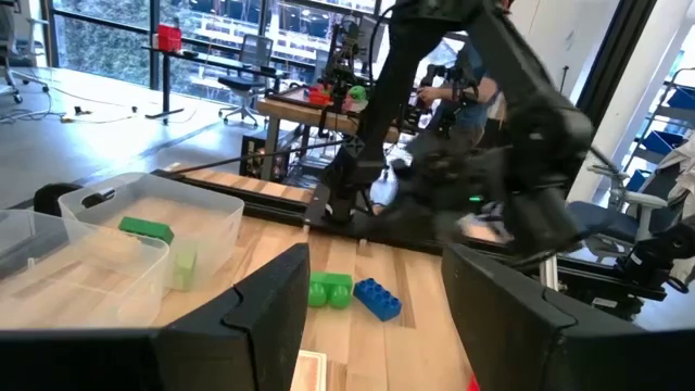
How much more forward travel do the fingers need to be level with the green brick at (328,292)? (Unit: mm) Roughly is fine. 299 mm.
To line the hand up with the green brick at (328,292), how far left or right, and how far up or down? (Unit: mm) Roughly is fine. Left 39 mm / down 220 mm.
